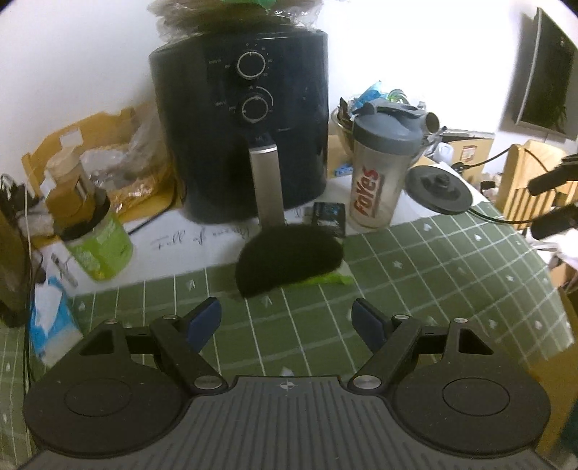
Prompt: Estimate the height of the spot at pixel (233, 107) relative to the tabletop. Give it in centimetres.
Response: 18.6 cm

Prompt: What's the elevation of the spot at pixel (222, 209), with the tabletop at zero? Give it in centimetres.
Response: 3.7 cm

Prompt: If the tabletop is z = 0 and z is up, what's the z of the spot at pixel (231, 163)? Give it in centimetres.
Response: 11.4 cm

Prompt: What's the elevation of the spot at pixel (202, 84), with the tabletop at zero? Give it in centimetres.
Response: 21.8 cm

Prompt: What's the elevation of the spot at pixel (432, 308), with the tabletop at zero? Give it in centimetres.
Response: 0.0 cm

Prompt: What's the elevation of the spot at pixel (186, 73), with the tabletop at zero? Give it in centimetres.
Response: 23.4 cm

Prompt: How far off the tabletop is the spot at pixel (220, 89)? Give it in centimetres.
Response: 21.0 cm

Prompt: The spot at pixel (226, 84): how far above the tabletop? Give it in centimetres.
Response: 21.4 cm

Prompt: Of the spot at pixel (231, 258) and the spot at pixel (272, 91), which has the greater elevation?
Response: The spot at pixel (272, 91)

